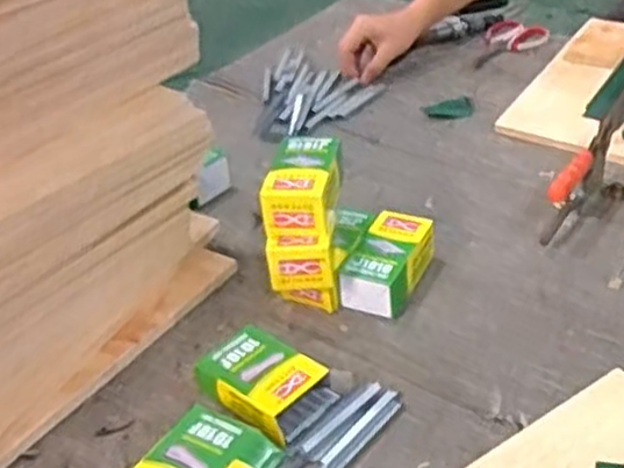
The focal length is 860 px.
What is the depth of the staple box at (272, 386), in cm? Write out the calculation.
Edges: (211, 350), (317, 419)
True size ~ 12.2 cm
Size in pixels = sqrt((317 - 211)**2 + (419 - 350)**2) = 126 px
Depth = focal length * true size / size in pixels = 860 * 12.2 / 126 = 83.3 cm
